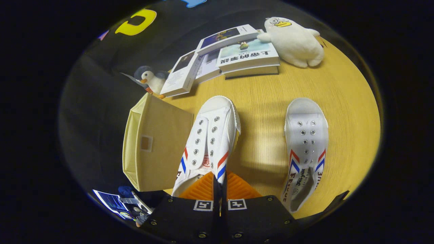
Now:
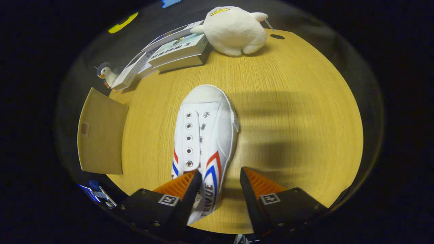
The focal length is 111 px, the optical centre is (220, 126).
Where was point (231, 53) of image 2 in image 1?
[300, 64]
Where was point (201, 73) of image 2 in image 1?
[280, 82]
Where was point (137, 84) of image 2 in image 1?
[196, 89]
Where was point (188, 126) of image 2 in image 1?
[303, 134]
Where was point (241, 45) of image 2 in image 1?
[308, 59]
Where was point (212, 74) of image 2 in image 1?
[292, 84]
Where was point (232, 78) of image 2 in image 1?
[310, 90]
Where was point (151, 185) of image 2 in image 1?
hidden
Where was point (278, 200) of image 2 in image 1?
on the gripper
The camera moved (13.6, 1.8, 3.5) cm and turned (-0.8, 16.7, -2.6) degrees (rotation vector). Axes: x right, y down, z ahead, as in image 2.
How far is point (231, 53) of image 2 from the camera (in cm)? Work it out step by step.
In image 1: (300, 64)
Lens distortion: too large to triangulate
Depth by eye ≈ 21.7 cm
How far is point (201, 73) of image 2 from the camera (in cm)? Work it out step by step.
In image 1: (280, 82)
Lens distortion: too large to triangulate
Depth by eye ≈ 24.1 cm
